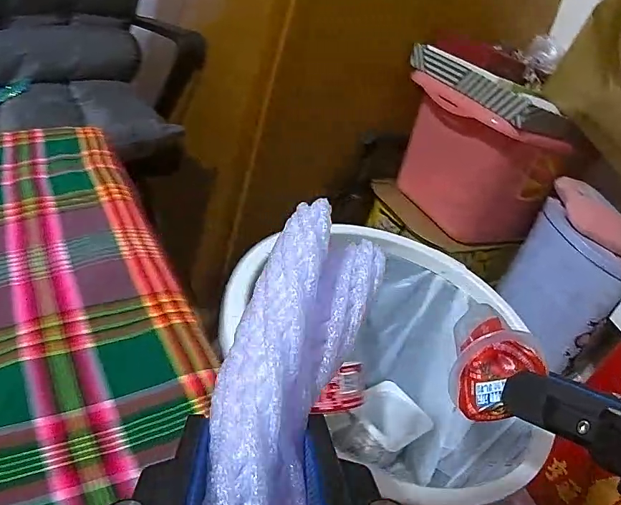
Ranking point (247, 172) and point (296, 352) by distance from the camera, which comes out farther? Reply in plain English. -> Point (247, 172) is more distant.
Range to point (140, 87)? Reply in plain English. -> About 31.2 inches.
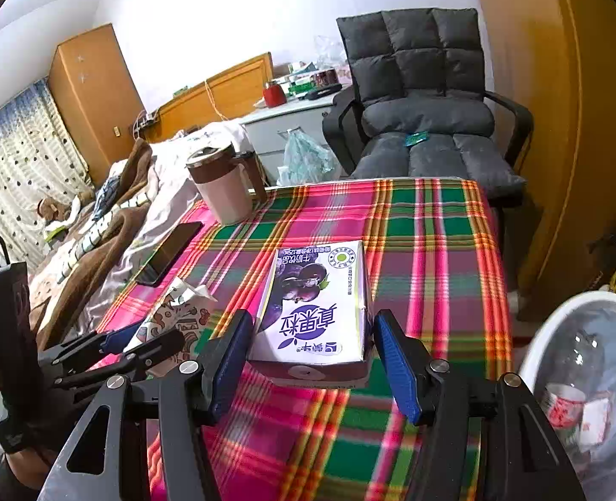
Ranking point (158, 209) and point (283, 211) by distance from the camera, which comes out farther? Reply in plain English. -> Point (158, 209) is more distant.
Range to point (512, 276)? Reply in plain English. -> About 24.1 inches.
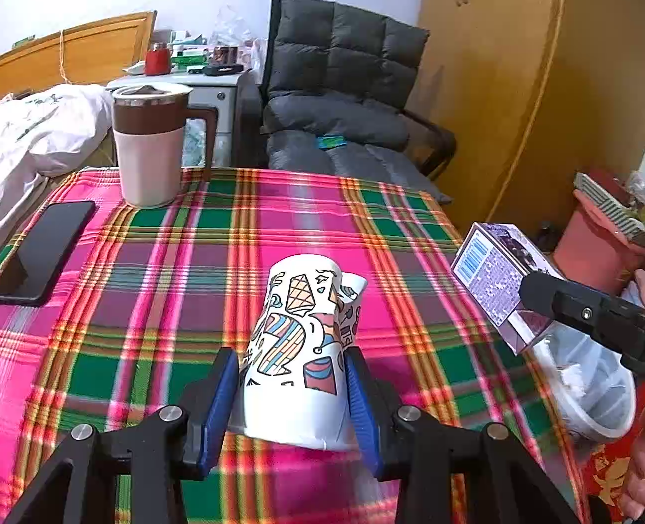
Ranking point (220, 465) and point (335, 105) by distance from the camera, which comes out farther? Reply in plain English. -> Point (335, 105) is more distant.
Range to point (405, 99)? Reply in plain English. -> About 31.5 inches.
